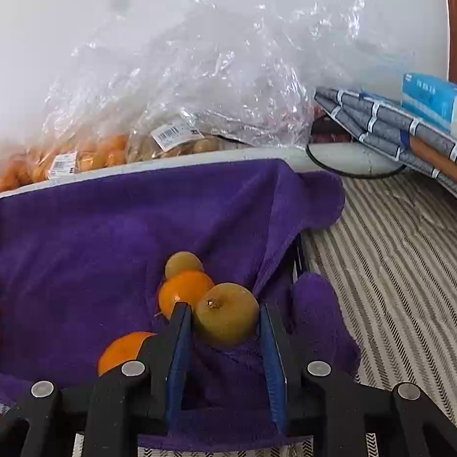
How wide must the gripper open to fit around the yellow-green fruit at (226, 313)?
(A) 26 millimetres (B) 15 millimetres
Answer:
A
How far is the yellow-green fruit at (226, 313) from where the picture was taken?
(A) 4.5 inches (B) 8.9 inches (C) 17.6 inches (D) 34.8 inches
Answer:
A
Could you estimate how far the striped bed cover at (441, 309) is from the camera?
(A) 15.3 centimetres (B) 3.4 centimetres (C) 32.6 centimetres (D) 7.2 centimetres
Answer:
A
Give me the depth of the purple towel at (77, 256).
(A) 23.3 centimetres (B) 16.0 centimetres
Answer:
A
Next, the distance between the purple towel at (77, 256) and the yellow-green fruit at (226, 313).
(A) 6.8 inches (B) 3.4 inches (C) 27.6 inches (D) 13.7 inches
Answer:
A
